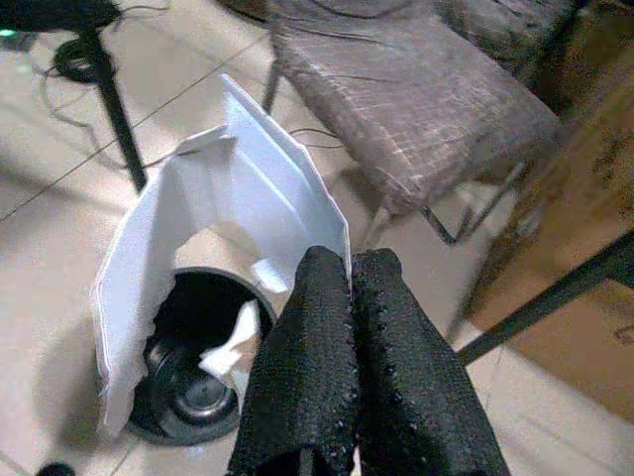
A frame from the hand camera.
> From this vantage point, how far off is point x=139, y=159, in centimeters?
75.4
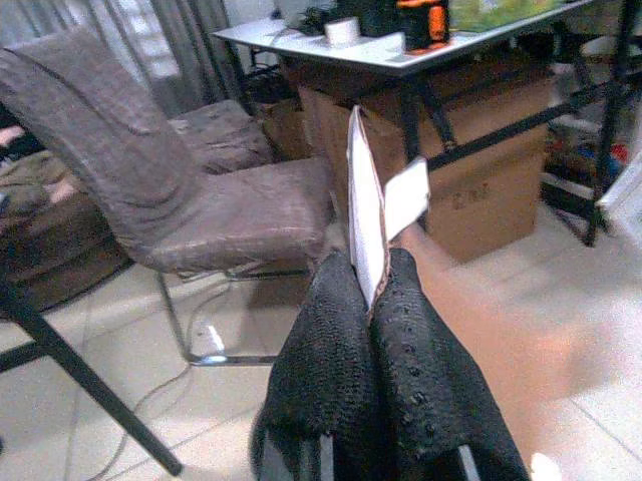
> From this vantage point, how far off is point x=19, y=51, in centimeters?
81.6
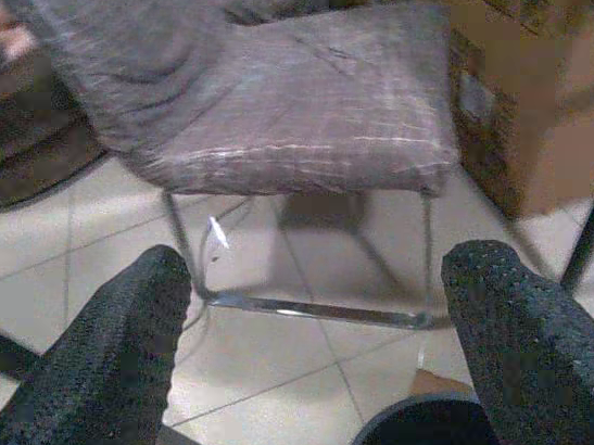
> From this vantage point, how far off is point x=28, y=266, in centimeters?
110.0
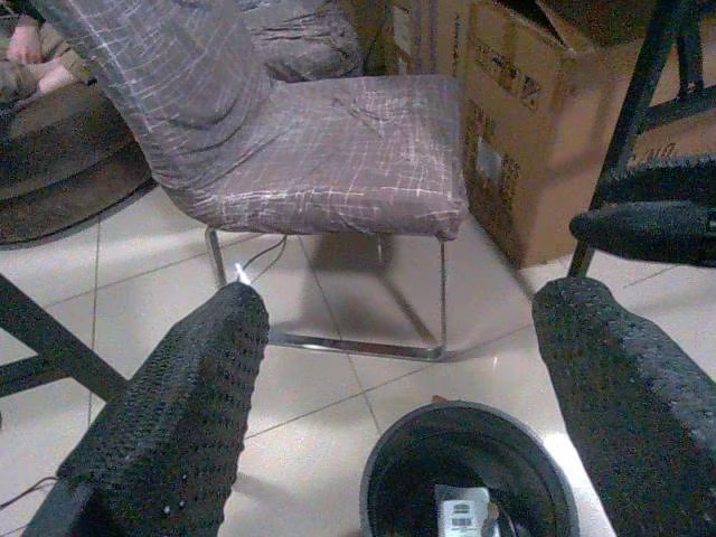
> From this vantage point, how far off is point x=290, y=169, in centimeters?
71.7
